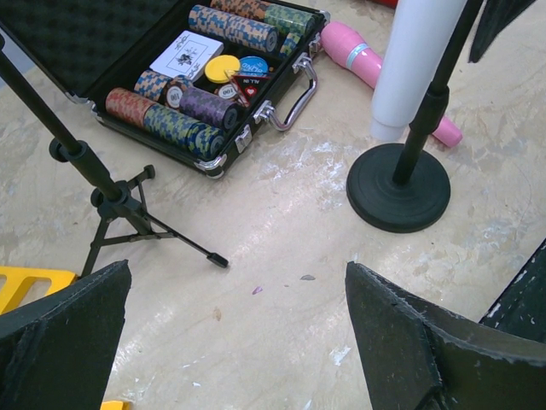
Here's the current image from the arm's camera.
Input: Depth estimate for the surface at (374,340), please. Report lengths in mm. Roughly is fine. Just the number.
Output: 113
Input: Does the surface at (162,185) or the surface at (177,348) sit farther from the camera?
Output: surface at (162,185)
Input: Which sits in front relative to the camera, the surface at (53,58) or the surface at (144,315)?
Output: surface at (144,315)
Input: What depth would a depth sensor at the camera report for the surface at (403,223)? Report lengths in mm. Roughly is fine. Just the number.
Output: 385
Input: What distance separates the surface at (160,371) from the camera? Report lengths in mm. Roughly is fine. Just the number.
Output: 342
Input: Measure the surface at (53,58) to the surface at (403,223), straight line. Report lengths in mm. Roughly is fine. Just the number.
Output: 459
